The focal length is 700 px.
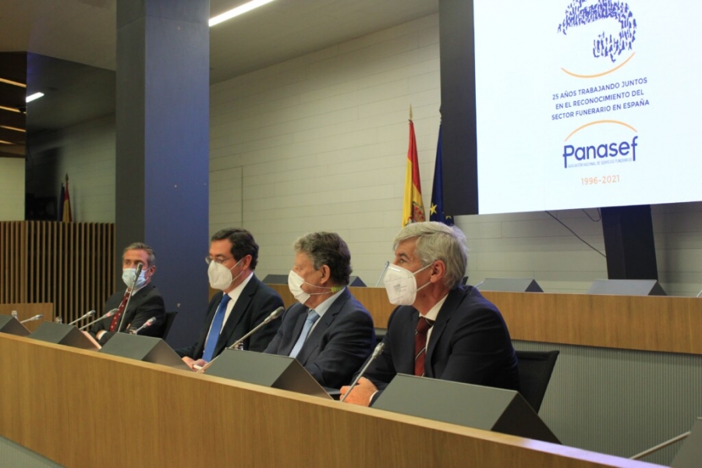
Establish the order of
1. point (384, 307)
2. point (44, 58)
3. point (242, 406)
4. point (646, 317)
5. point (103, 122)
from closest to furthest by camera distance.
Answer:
1. point (242, 406)
2. point (646, 317)
3. point (384, 307)
4. point (44, 58)
5. point (103, 122)

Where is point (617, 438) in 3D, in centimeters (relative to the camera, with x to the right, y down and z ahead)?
(122, 93, 319)

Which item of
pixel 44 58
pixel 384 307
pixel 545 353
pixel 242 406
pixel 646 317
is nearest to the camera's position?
pixel 242 406

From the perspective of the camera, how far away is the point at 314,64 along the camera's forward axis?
7684 millimetres

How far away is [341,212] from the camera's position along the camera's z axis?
23.9ft

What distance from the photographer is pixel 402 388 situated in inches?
54.0

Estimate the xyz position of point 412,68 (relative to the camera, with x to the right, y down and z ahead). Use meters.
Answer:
(0.58, -1.58, 6.66)

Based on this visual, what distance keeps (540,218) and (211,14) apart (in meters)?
3.49

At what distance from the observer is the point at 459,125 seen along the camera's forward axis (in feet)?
17.6

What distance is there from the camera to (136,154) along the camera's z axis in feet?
16.0

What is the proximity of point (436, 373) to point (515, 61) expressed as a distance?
11.7 feet

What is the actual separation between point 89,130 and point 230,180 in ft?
8.03

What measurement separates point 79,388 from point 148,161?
9.53ft

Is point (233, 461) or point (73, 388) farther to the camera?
point (73, 388)

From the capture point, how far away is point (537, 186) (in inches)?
195

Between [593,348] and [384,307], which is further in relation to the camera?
[384,307]

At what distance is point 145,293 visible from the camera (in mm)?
4094

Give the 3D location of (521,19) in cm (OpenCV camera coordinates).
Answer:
(123, -155, 506)

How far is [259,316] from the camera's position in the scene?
325 cm

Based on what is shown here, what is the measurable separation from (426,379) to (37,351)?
156 centimetres

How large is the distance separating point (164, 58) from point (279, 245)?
11.3 feet

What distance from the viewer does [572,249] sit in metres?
5.46
